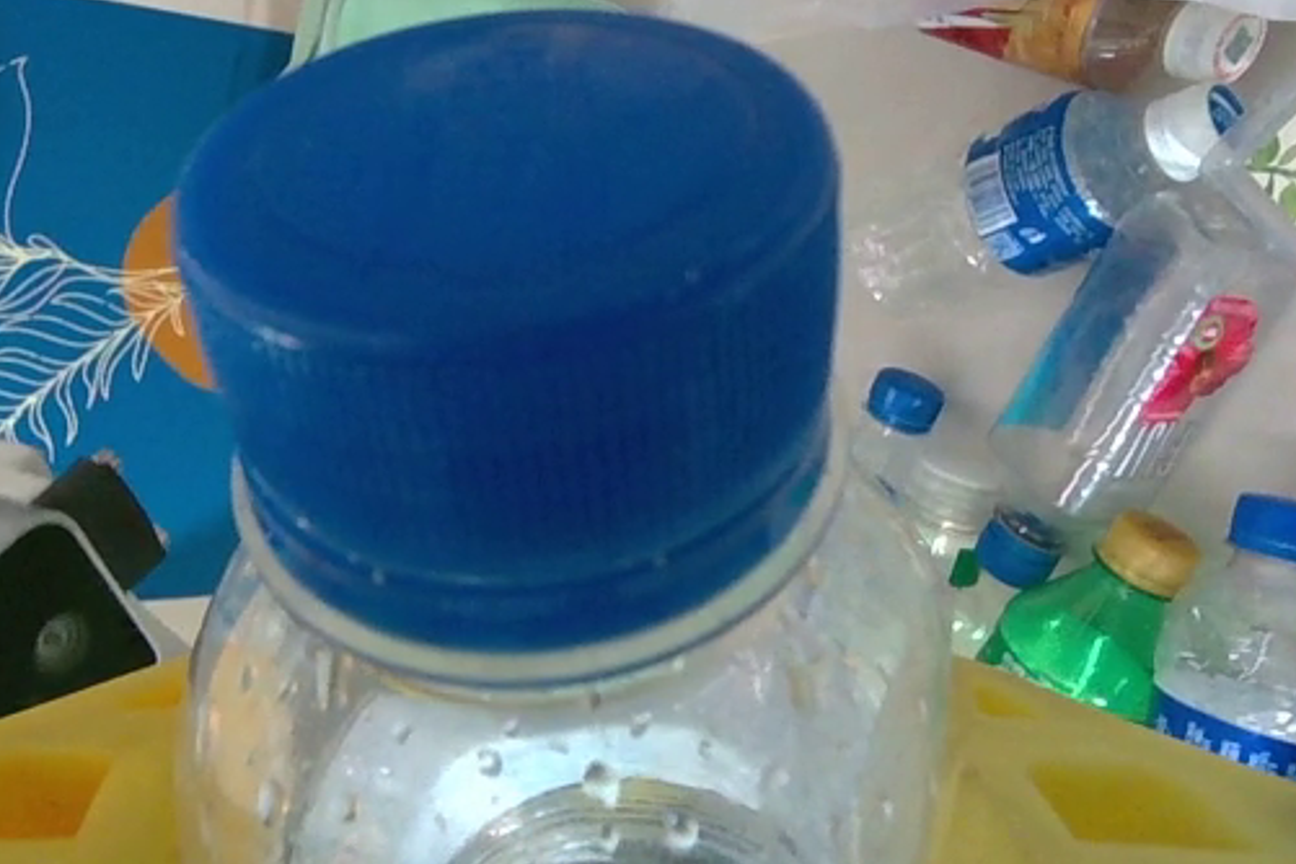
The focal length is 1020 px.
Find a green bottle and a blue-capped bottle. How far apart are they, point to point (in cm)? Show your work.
Green bottle: pixel (1077, 632), depth ≈ 36.9 cm
Blue-capped bottle: pixel (1036, 192), depth ≈ 37.7 cm
Gap in the image plane ≈ 16.2 cm
Depth gap = 37.7 − 36.9 = 0.8 cm
Total distance = √(gap in the image plane² + depth gap²) = √(16.2² + 0.8²) = 16.2 cm
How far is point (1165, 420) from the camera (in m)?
0.355
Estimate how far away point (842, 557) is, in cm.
6.9
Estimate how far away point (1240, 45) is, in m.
0.345
